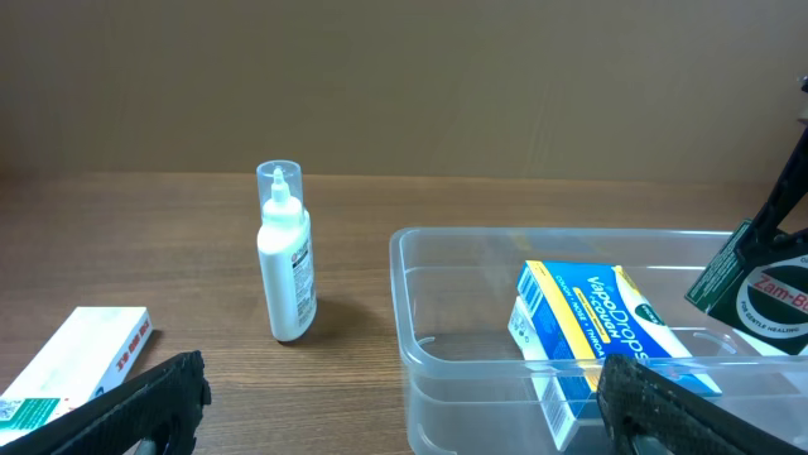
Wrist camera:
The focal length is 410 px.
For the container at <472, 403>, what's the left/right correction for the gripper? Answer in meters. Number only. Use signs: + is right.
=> +0.036
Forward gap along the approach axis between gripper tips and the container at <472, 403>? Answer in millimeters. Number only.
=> 81
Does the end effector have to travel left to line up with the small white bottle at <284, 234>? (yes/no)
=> yes
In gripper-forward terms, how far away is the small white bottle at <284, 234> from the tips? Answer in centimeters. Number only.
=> 18.4
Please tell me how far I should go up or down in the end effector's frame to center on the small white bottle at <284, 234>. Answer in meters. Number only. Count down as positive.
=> +0.058
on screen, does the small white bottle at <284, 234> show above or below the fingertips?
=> above
